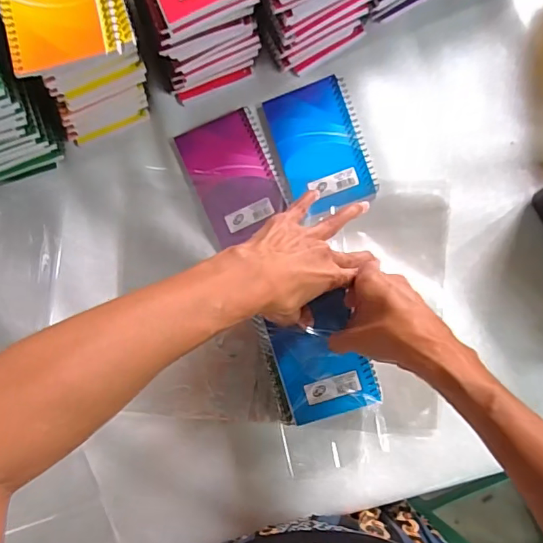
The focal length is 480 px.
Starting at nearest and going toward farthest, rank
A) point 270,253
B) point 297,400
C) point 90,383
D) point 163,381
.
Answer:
point 90,383
point 270,253
point 297,400
point 163,381

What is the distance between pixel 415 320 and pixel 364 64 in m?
0.322

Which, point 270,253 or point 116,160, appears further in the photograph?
point 116,160

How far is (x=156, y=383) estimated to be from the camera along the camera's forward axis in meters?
0.473

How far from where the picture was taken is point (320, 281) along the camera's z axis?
382 millimetres

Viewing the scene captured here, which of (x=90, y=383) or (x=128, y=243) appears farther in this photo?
(x=128, y=243)

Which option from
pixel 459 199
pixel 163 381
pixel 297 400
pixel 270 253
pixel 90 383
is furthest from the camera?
pixel 459 199

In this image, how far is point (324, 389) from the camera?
0.430 metres

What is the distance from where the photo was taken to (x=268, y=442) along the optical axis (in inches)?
18.54

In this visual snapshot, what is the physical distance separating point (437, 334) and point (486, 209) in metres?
0.239

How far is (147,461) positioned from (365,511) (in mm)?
233

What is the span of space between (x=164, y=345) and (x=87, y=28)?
0.987 ft

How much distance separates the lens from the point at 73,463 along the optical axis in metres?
0.465

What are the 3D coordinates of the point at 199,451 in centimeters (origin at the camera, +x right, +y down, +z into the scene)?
(-7.6, 19.0, 47.1)

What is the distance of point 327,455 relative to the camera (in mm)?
472

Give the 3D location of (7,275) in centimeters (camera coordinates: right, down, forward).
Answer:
(-28.9, 0.6, 50.4)

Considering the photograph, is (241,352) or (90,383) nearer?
(90,383)

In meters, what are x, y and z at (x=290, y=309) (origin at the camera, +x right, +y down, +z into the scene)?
(0.014, 0.032, 0.366)

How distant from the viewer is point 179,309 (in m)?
0.287

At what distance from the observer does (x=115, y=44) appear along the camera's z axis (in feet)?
1.407

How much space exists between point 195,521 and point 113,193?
361 millimetres

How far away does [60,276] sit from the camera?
1.653 ft

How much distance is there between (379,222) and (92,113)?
0.316 metres
